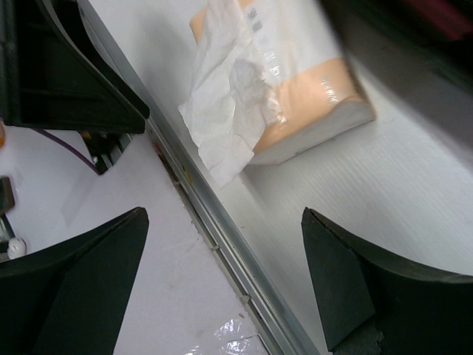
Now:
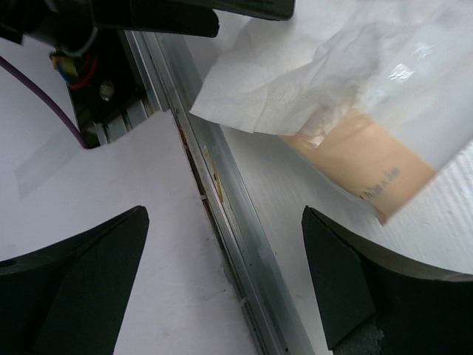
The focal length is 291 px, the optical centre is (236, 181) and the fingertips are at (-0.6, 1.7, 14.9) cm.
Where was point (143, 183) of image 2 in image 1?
[137, 185]
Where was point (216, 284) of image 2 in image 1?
[192, 236]
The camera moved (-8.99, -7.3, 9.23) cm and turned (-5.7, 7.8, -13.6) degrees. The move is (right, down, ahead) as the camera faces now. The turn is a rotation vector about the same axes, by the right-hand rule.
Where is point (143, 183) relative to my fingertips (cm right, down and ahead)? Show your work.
Same point in image 1: (137, 185)
Lens distortion: small
Corrected for the turn = (137, 185) rotated by (5.7, -7.8, 13.6) degrees = (95, 126)
Shift in y = 126 - 183 = -57 px
Pixels from centre = 126 - 181 = -55 px
Depth = (focal length × move down - pixels from centre × move ahead) / shift = (291 × (-7.3) - (-55) × 9.23) / (-57) = (-2124.3 - (-507.65)) / (-57) = -1616.65 / (-57) = 28.4 cm
Right of the camera = (x - centre x) × depth / focal length = (143 - 236) × 28.4 / 291 = -9.1 cm
Down from the camera = (y - centre y) × depth / focal length = (183 - 181) × 28.4 / 291 = 0.2 cm
From the fingertips = (right, down, depth) - fingertips = (-9.1, 0.2, 28.4) - (-0.6, 1.7, 14.9) = (-8.5, -1.5, 13.5) cm
Between the fingers? no
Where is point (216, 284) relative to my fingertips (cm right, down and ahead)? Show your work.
Same point in image 1: (192, 236)
Lens distortion: small
Corrected for the turn = (192, 236) rotated by (5.7, -7.8, 13.6) degrees = (143, 191)
Shift in y = 191 - 284 = -93 px
Pixels from centre = 191 - 181 = 10 px
Depth = (focal length × move down - pixels from centre × move ahead) / shift = (291 × (-7.3) - 10 × 9.23) / (-93) = (-2124.3 - 92.3) / (-93) = -2216.6 / (-93) = 23.8 cm
Right of the camera = (x - centre x) × depth / focal length = (216 - 236) × 23.8 / 291 = -1.6 cm
Down from the camera = (y - centre y) × depth / focal length = (284 - 181) × 23.8 / 291 = 8.4 cm
From the fingertips = (right, down, depth) - fingertips = (-1.6, 8.4, 23.8) - (-0.6, 1.7, 14.9) = (-1.0, 6.7, 8.9) cm
Between the fingers? no
